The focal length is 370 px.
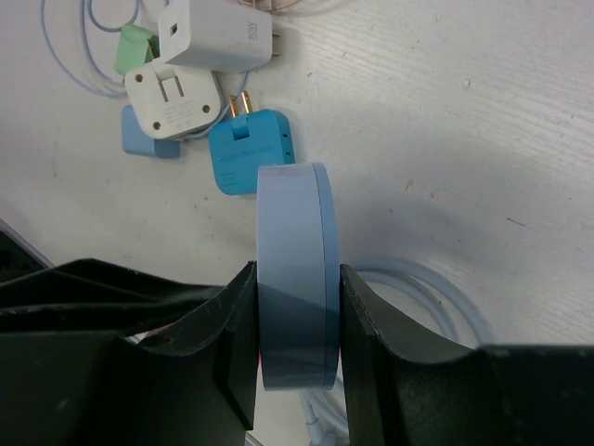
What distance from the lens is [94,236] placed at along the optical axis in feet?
1.310

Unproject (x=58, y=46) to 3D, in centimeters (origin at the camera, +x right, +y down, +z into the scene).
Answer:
(-25.4, -18.8, 37.2)

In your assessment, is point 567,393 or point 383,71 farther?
point 383,71

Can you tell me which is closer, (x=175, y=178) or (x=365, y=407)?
(x=365, y=407)

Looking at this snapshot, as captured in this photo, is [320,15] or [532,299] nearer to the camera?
[532,299]

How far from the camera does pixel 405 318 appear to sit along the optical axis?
9.0 centimetres

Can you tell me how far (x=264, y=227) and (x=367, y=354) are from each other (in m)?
0.058

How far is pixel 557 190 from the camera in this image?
0.632ft

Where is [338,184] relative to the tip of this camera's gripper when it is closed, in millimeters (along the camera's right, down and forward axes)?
(25, -48, 102)

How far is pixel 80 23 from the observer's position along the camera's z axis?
1.149 feet

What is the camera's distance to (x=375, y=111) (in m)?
0.231

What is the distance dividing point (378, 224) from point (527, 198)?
0.286ft

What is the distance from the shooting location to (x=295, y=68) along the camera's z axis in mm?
252

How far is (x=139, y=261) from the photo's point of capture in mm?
369

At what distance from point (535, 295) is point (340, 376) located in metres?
0.146

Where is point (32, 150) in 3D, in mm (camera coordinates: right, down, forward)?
(-324, -93, 430)

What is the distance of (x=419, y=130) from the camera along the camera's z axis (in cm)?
22.0

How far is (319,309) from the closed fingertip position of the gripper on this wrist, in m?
0.030

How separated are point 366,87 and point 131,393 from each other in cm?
22.6

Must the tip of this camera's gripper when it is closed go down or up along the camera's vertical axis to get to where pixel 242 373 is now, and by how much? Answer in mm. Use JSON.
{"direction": "down", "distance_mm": 21}

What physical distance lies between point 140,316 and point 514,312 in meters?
0.202

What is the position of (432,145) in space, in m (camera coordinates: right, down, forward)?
(0.077, -0.050, 0.218)

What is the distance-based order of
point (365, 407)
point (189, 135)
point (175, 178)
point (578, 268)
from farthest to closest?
1. point (175, 178)
2. point (189, 135)
3. point (578, 268)
4. point (365, 407)

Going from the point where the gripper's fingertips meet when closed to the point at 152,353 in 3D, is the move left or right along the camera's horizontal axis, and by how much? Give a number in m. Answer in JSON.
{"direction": "left", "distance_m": 0.016}

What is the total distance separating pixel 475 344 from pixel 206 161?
9.48 inches

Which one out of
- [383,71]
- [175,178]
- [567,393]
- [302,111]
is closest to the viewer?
[567,393]

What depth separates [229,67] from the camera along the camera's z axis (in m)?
0.247
